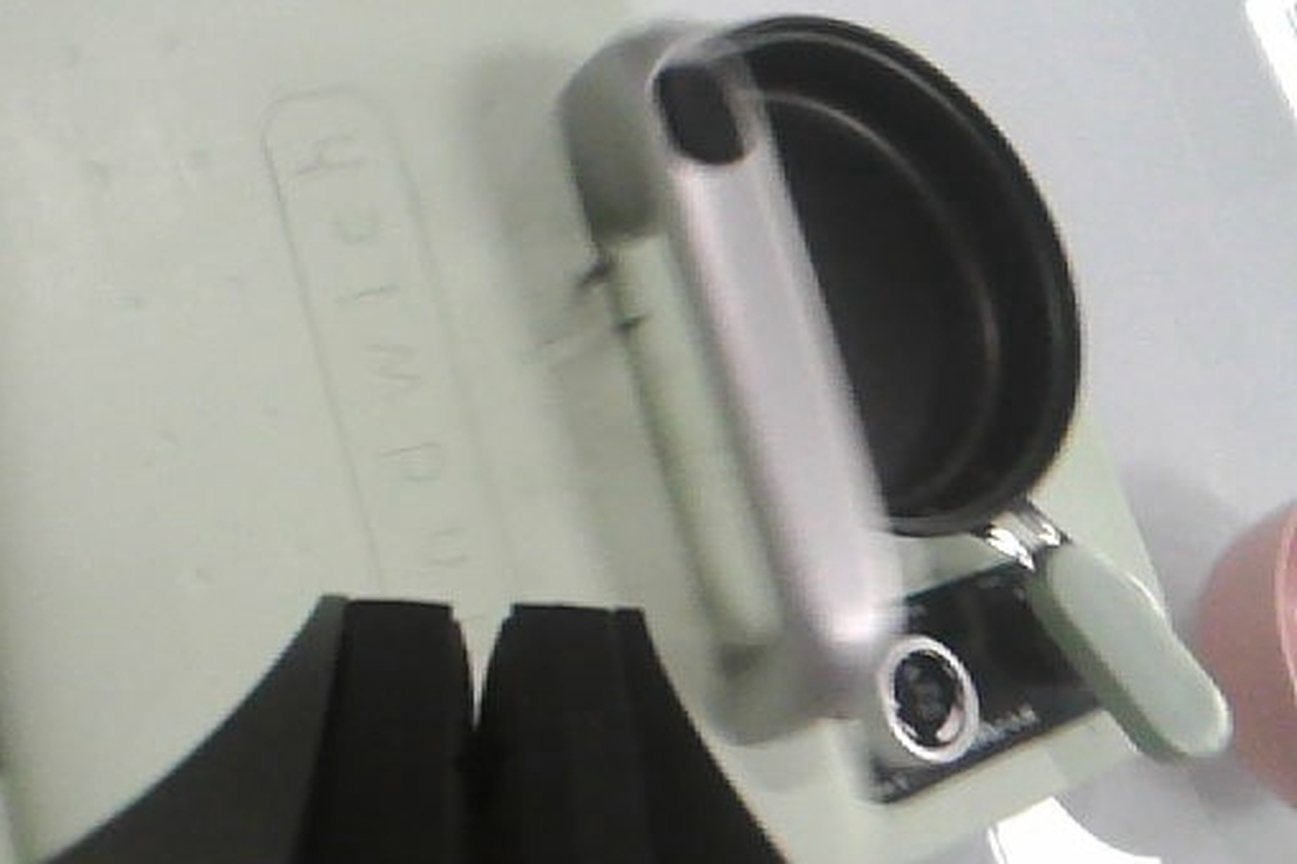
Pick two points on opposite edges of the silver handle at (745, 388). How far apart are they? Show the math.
Actual size: about 13.7 cm
Edge pixels: (638, 37), (845, 715)
Apparent size = sqrt((845 - 638)^2 + (715 - 37)^2) = 709 px
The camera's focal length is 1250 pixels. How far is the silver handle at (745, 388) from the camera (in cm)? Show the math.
Depth = focal length * actual size / apparent size = 1250 * 13.7 / 709 = 24.2 cm
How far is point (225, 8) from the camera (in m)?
0.26
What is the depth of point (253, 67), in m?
0.26
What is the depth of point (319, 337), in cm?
24.8
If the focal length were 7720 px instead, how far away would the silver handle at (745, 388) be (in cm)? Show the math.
Depth = focal length * actual size / apparent size = 7720 * 13.7 / 709 = 149.2 cm
